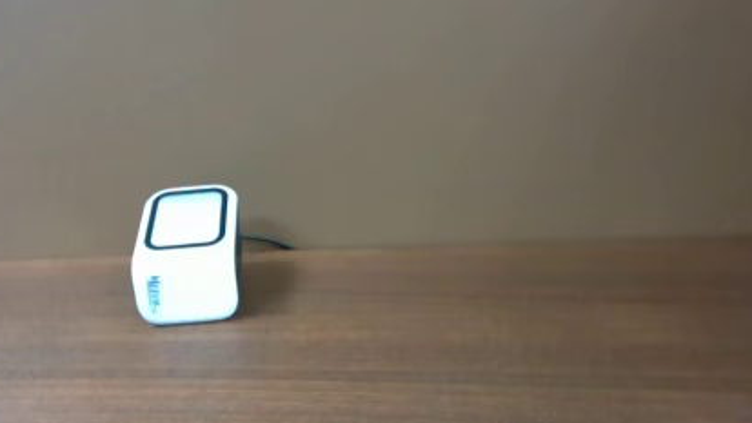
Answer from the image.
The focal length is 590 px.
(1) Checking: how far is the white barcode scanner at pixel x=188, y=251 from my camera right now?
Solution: 50.8 centimeters
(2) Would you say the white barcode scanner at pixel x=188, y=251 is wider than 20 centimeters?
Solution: no
